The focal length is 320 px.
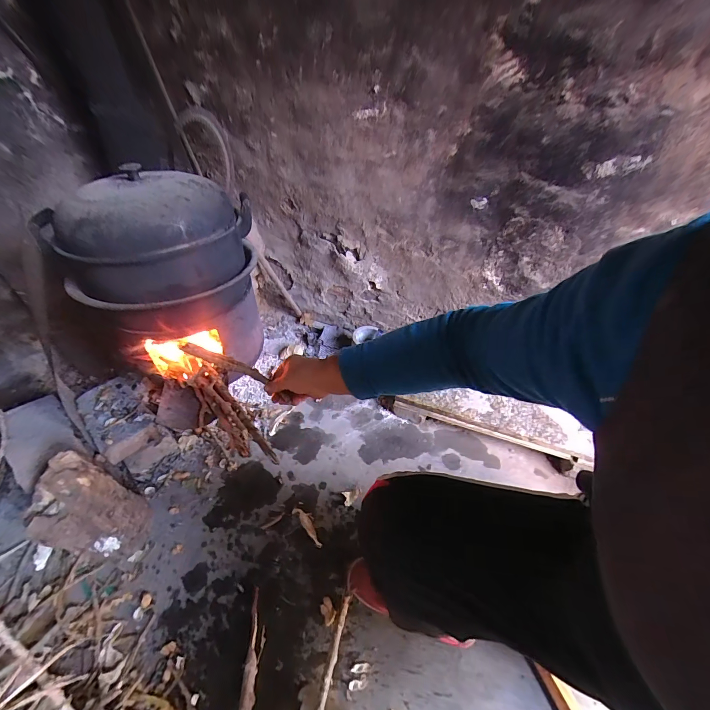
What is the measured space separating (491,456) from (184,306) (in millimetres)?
810

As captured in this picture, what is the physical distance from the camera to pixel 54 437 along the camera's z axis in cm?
66.1

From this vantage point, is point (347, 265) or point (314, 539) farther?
point (347, 265)

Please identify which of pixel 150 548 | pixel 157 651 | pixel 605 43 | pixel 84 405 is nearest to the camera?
pixel 605 43

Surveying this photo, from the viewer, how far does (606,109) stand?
0.558 meters

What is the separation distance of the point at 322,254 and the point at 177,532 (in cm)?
81.0

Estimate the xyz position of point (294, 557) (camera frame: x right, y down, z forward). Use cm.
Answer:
(-12.7, 42.4, 68.0)

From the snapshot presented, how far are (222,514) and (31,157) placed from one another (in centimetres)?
100.7

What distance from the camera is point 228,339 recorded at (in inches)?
29.21

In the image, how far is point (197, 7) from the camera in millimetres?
734

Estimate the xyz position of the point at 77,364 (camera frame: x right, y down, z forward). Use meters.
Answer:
(-0.851, 0.030, 0.995)

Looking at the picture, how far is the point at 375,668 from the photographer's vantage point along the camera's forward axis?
0.565 m

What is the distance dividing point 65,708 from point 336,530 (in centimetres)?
45.8

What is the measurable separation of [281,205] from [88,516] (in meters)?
0.856

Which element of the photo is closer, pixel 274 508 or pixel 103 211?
pixel 103 211

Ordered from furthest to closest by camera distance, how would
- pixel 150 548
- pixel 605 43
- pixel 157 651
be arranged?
pixel 150 548 → pixel 157 651 → pixel 605 43

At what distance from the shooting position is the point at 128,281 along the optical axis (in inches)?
22.13

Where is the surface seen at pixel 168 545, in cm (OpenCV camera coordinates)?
(-39.8, 40.7, 69.4)

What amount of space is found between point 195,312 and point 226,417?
0.220 m

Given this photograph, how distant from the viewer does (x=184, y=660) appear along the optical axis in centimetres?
56.3

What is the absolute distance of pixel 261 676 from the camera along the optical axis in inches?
21.65

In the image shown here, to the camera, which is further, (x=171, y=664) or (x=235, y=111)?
(x=235, y=111)

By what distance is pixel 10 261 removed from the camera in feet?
2.590
